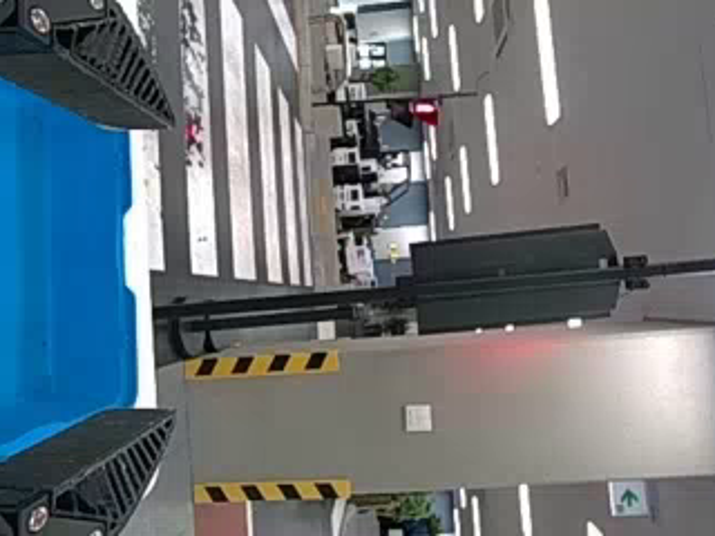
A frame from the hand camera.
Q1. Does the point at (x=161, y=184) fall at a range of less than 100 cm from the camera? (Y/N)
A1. N

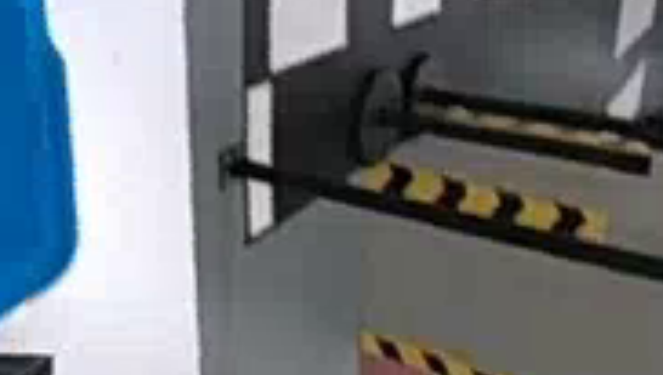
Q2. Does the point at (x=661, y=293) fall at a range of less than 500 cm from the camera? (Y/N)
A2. Y

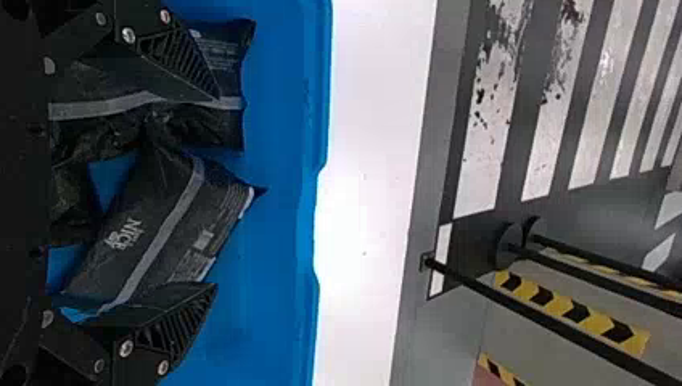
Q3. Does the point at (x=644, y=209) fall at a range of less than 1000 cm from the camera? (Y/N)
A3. Y

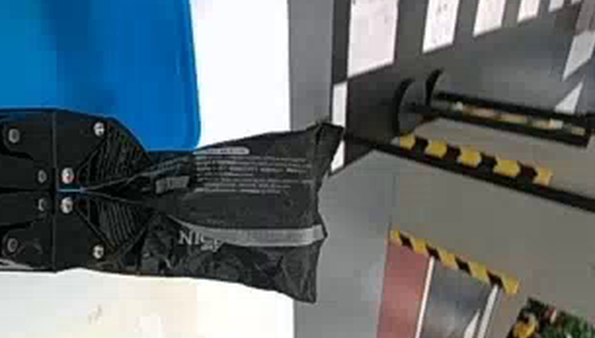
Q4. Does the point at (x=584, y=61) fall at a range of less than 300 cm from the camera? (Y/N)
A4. N

